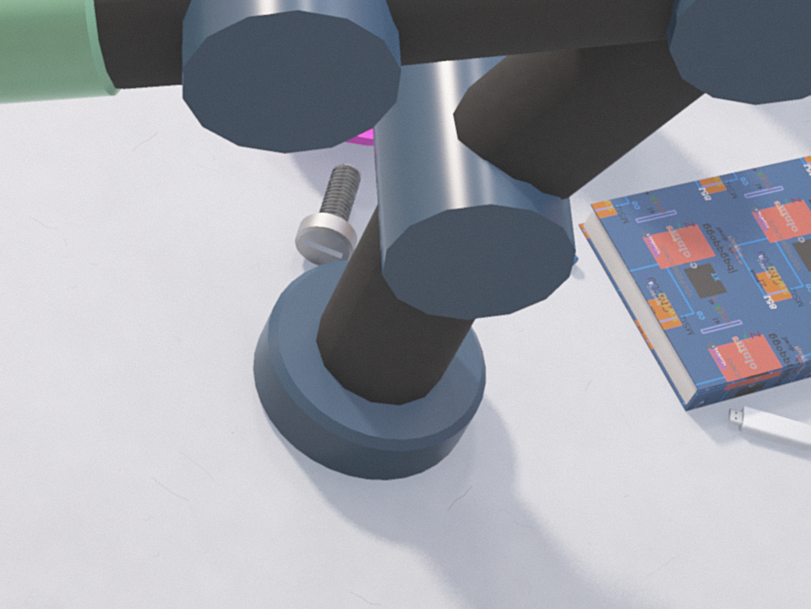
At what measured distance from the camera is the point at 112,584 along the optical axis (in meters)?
1.21

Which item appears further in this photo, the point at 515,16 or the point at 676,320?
the point at 676,320

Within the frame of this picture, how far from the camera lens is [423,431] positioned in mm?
1272

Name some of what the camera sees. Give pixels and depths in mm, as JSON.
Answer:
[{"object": "plug", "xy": [772, 427], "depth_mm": 1378}]

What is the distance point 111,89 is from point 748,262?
0.48 metres

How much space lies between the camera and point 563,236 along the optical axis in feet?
3.77

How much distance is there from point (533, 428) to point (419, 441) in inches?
3.55

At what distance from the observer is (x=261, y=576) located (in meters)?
1.24

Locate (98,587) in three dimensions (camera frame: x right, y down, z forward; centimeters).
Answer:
(-13.9, 12.8, 120.9)

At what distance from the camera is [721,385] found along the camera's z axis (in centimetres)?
136.9

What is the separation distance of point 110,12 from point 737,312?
0.49 m

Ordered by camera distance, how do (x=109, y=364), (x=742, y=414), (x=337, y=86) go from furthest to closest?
1. (x=742, y=414)
2. (x=109, y=364)
3. (x=337, y=86)

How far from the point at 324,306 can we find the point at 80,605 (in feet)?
0.65

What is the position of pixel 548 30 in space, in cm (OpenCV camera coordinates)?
(5.6, -10.7, 104.4)

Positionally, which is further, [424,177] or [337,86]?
[424,177]

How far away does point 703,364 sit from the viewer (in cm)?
137.2

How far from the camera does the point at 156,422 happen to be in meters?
1.27

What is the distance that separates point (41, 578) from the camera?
3.944 feet
